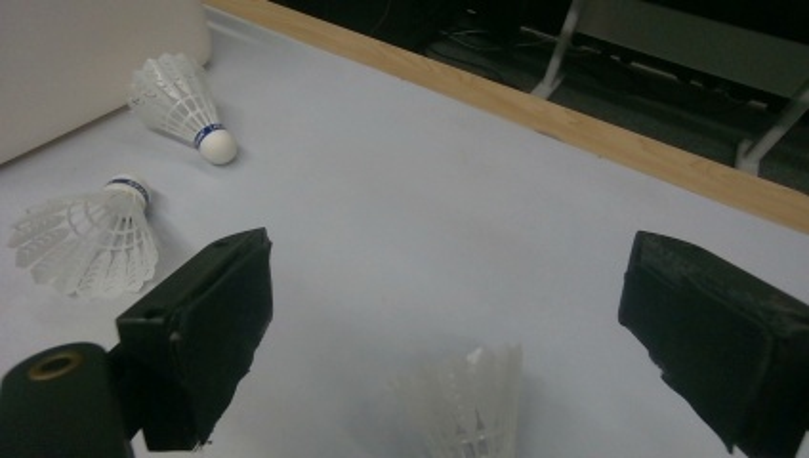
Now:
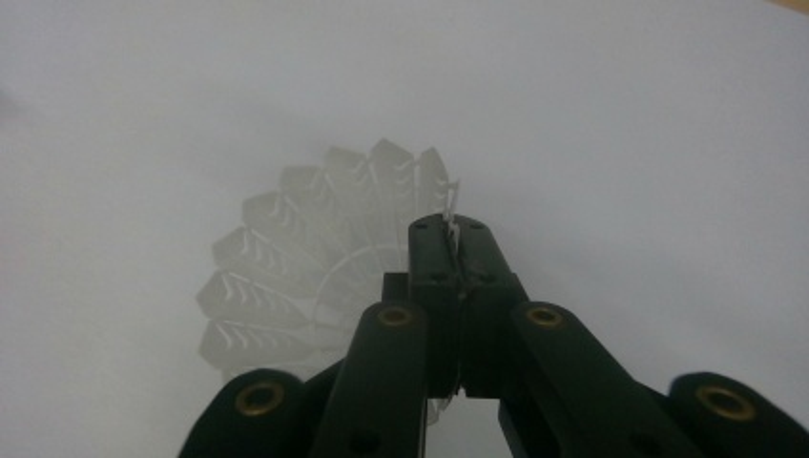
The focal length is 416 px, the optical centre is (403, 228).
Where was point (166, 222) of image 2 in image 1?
[305, 368]
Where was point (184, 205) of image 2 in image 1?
[320, 355]
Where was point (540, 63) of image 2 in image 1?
[605, 261]
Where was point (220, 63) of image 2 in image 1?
[354, 243]
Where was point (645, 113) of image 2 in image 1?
hidden
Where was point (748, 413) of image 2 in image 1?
on the gripper
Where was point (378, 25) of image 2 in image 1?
[474, 223]
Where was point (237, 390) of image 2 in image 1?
on the gripper
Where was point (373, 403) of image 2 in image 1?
on the gripper
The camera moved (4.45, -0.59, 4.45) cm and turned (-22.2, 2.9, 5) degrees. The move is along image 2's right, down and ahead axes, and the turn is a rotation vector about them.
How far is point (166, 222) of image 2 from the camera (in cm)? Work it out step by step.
Match in image 1: (305, 368)
Lens distortion: small
With the camera's turn undone = (305, 368) rotated by (22.2, -2.9, -5) degrees = (293, 211)
Shift in x = 293 - 166 = 127 px
Pixels from centre = 293 - 403 = -110 px
Depth = (focal length * move right - pixels from centre * move ahead) / shift = (416 * 4.45 - (-110) * 4.45) / 127 = (1851.2 - (-489.5)) / 127 = 2340.7 / 127 = 18.4 cm
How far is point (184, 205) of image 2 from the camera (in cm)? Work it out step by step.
Match in image 1: (320, 355)
Lens distortion: small
With the camera's turn undone = (320, 355) rotated by (22.2, -2.9, -5) degrees = (306, 198)
Shift in x = 306 - 184 = 122 px
Pixels from centre = 306 - 403 = -97 px
Depth = (focal length * move right - pixels from centre * move ahead) / shift = (416 * 4.45 - (-97) * 4.45) / 122 = (1851.2 - (-431.65)) / 122 = 2282.85 / 122 = 18.7 cm
